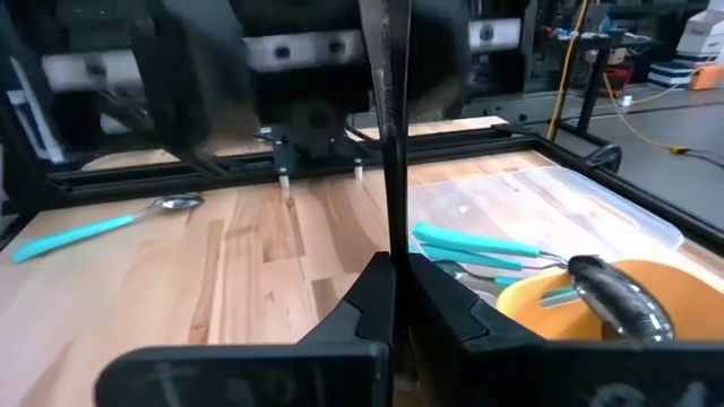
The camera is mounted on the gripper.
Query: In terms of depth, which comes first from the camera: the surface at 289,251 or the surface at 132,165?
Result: surface at 289,251
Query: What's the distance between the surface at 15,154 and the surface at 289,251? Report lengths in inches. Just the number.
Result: 13.7
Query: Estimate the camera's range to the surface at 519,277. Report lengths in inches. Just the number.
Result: 12.7
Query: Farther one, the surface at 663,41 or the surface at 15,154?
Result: surface at 663,41
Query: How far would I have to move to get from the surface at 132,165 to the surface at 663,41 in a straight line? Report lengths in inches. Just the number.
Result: 222.9
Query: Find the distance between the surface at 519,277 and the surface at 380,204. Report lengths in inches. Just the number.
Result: 7.8
